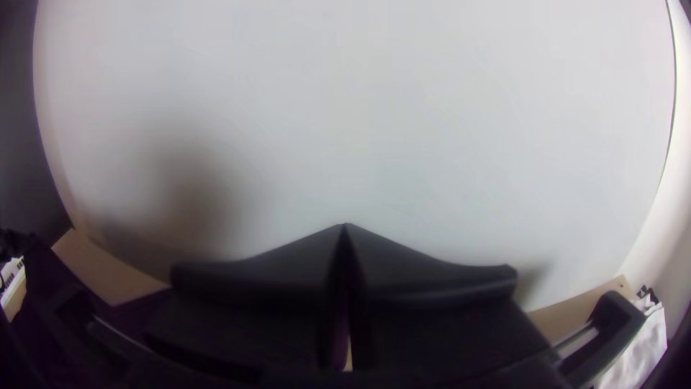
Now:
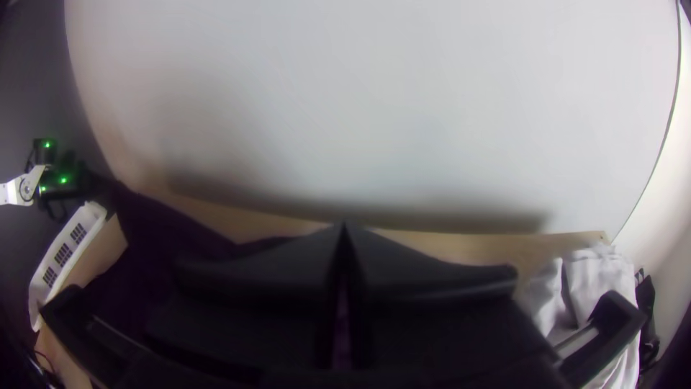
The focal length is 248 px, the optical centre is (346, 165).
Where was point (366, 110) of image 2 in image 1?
[266, 146]
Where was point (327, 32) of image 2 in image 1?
[214, 37]
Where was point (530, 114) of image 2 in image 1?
[520, 135]
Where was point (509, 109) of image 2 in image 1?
[489, 129]
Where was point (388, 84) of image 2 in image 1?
[293, 104]
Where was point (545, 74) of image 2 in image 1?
[537, 70]
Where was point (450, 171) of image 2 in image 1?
[401, 232]
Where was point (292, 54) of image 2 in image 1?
[179, 72]
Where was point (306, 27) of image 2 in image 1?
[193, 33]
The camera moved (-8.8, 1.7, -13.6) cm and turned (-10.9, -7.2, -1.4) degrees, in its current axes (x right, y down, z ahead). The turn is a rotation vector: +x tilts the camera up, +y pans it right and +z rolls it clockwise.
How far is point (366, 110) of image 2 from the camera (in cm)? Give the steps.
Same point in image 1: (266, 146)
Lens distortion: small
With the camera's turn undone = (266, 146) rotated by (10.9, 7.2, 1.4) degrees = (298, 97)
Shift in x = 298 - 366 = -68 px
Pixels from centre = 298 - 346 = -48 px
Depth = (focal length × move right - pixels from centre × move ahead) / shift = (248 × (-8.8) - (-48) × (-13.6)) / (-68) = (-2182.4 - 652.8) / (-68) = -2835.2 / (-68) = 41.7 cm
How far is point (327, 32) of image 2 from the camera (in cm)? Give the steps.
Same point in image 1: (214, 37)
Lens distortion: too large to triangulate
Depth by eye ≈ 34.6 cm
